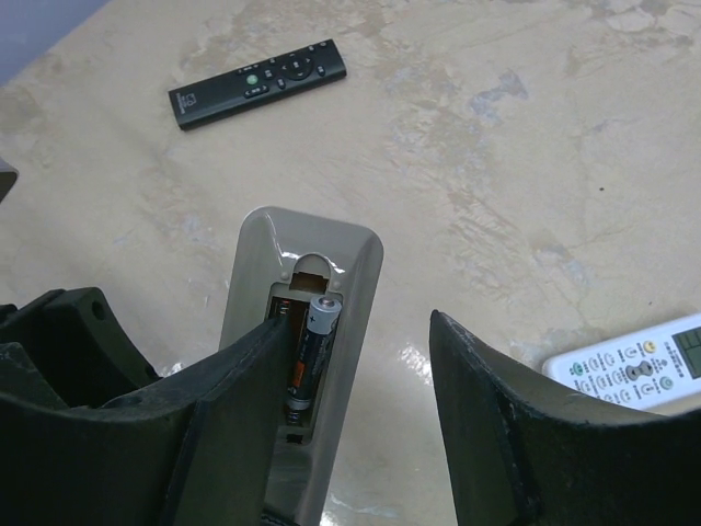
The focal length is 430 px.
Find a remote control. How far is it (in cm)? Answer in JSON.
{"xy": [261, 82], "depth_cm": 36.5}
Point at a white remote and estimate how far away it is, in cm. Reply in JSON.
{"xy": [648, 367], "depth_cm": 28.7}
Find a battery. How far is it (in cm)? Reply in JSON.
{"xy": [324, 309], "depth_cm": 13.7}
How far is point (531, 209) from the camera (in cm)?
34.4
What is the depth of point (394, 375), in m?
0.310
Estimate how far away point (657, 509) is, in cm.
4.0
